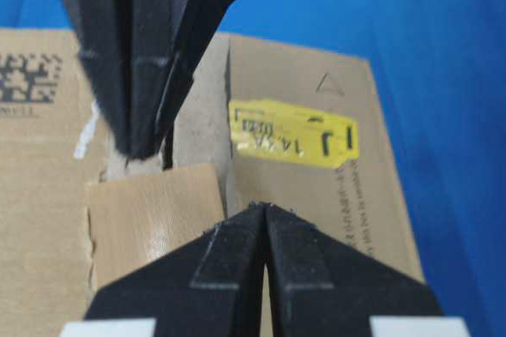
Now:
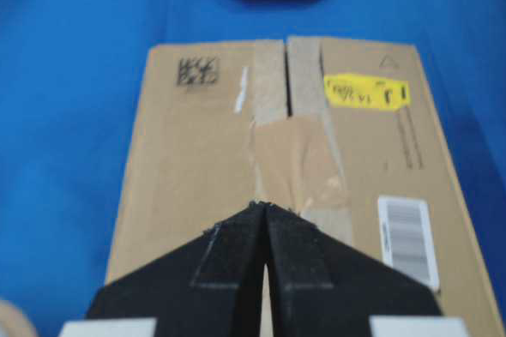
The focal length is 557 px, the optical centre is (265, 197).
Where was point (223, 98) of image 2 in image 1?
[57, 131]
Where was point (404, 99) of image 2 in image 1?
[350, 149]
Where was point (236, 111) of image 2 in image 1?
[76, 156]
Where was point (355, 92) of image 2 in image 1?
[277, 132]
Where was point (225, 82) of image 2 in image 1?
[65, 103]
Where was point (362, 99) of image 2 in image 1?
[287, 145]
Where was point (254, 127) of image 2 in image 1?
[102, 191]
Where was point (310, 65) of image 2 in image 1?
[211, 82]
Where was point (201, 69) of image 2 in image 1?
[28, 76]
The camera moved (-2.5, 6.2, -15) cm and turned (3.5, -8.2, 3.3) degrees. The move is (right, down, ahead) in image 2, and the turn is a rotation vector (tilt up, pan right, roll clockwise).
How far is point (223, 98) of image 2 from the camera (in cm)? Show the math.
In image 1: (57, 131)
Lens distortion: small
Without the rotation = (57, 131) rotated by (-3.5, 8.2, -3.3) degrees = (142, 177)
Shift in x = 142 - 223 = -81 px
Pixels from centre = 142 - 265 = -123 px
Depth = (focal length * move right - pixels from centre * move ahead) / shift = (557 * (-2.5) - (-123) * (-15)) / (-81) = (-1392.5 - 1845) / (-81) = -3237.5 / (-81) = 40.0 cm
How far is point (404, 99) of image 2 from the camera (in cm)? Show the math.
In image 1: (350, 149)
Lens distortion: small
Without the rotation = (350, 149) rotated by (-3.5, 8.2, -3.3) degrees = (431, 175)
Shift in y = 175 - 99 = 76 px
Pixels from centre = 175 - 197 = -22 px
Depth = (focal length * move down - pixels from centre * move ahead) / shift = (557 * 6.2 - (-22) * (-15)) / 76 = (3453.4 - 330) / 76 = 3123.4 / 76 = 41.1 cm
